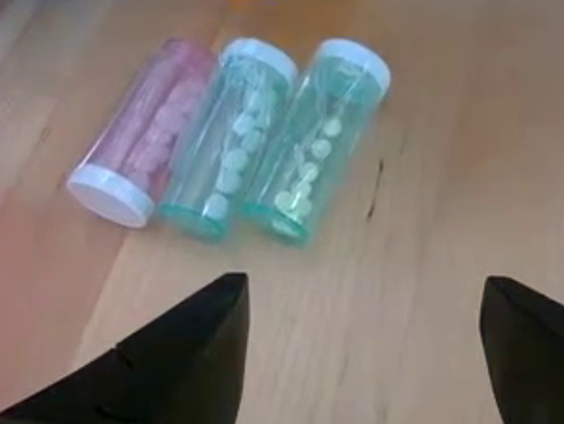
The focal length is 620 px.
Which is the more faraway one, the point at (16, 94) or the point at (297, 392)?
The point at (16, 94)

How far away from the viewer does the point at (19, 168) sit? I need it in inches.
8.9 inches

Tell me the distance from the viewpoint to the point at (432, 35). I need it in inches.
8.9 inches

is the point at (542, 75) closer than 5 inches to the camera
No

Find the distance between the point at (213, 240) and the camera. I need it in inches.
7.8 inches

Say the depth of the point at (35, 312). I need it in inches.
7.9 inches

